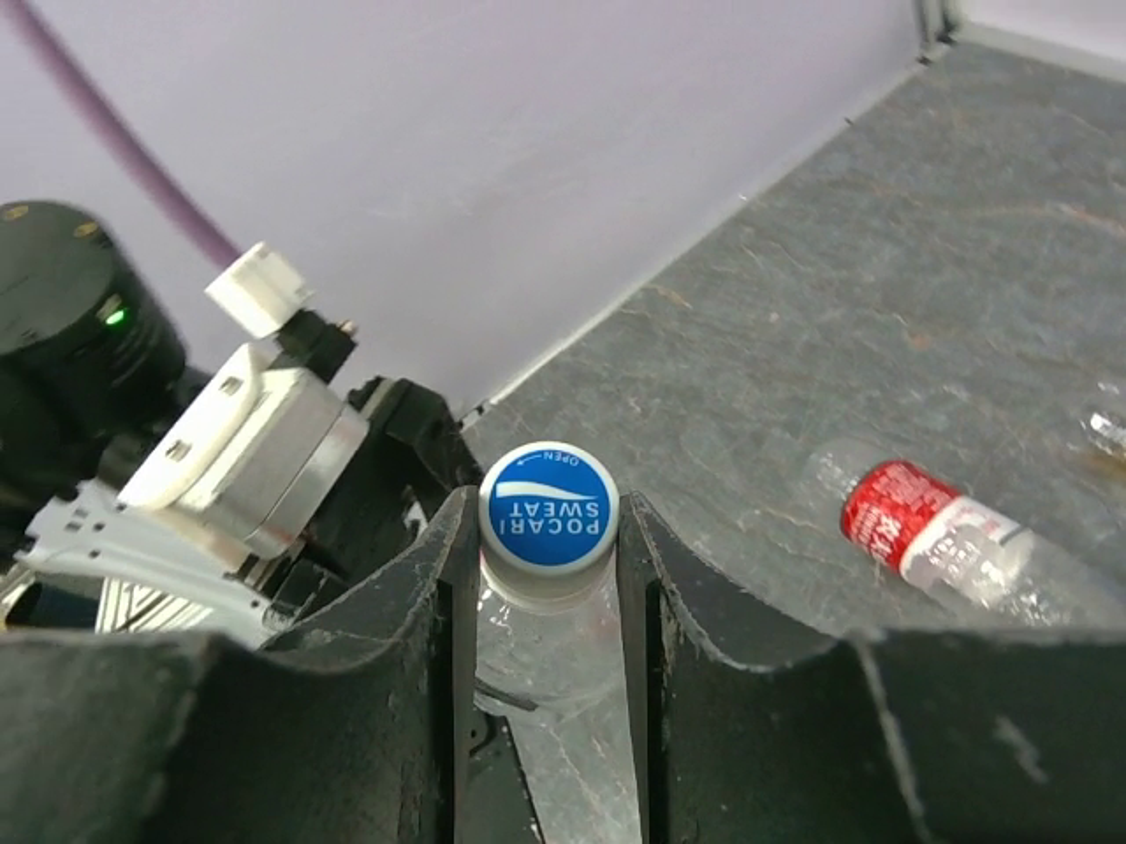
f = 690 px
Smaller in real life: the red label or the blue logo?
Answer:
the blue logo
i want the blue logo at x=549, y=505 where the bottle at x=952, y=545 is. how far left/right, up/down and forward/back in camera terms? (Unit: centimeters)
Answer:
right 22.4 cm, down 5.2 cm, forward 24.8 cm
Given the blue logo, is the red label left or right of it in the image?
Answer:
right
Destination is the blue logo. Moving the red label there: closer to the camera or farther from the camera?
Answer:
closer
